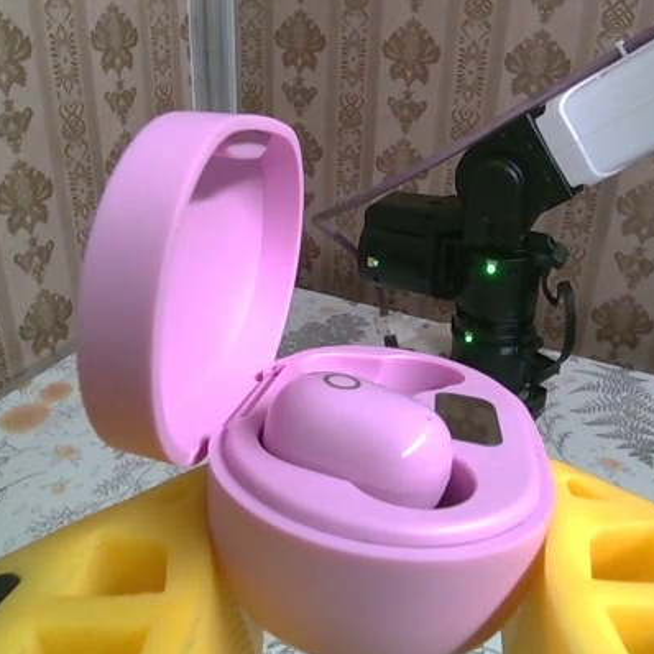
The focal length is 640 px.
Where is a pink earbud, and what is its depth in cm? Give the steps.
Pixel: (339, 426)
Endpoints: (271, 401), (451, 469)
Span in the image = sqrt((451 - 271)^2 + (469 - 401)^2) = 192 px
Physical span ≈ 2.3 cm
Depth = focal length * physical span / span in the image = 640 * 2.3 / 192 = 7.7 cm
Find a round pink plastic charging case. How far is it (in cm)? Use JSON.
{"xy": [347, 574], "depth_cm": 6.5}
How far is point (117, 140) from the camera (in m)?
0.713
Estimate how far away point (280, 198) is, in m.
0.109
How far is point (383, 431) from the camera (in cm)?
7.2
